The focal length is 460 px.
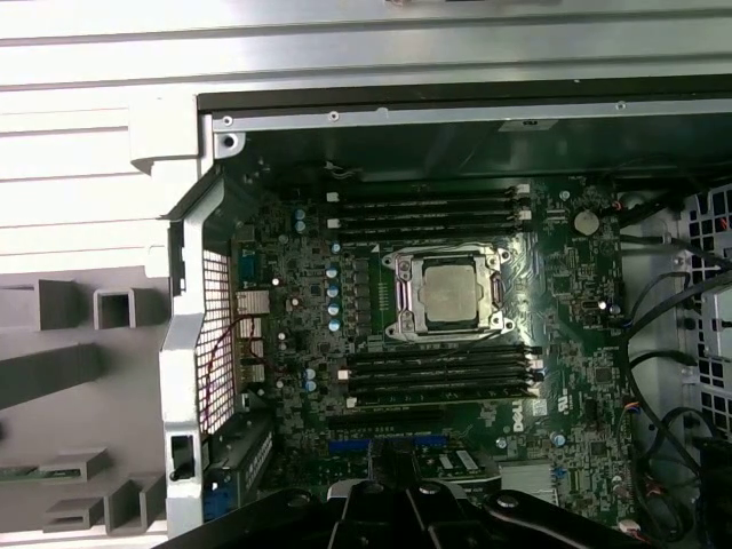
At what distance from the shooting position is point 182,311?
0.729ft

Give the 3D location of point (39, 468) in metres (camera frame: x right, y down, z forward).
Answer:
(-0.254, 0.146, 0.350)

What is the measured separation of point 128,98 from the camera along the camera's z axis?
1.241ft

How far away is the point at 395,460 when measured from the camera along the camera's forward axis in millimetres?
134

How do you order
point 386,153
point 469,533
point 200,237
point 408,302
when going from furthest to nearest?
point 408,302 → point 386,153 → point 200,237 → point 469,533

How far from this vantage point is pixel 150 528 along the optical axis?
339mm

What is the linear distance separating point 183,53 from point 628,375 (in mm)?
452

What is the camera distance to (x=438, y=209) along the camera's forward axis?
0.36 meters

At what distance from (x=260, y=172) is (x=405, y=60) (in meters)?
0.18

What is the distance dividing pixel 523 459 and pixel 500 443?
0.02 metres

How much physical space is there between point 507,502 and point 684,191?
37.3cm

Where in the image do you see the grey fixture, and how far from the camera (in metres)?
[68, 366], 0.337 metres

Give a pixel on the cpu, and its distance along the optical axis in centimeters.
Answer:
[448,288], 35.4 centimeters

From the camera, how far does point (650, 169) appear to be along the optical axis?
1.202 ft

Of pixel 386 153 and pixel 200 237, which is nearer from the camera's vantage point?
pixel 200 237

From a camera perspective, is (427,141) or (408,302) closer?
(427,141)

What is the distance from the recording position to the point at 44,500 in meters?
0.36

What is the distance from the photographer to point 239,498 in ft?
0.81

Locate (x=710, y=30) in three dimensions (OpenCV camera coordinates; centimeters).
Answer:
(29.9, -21.7, 38.8)
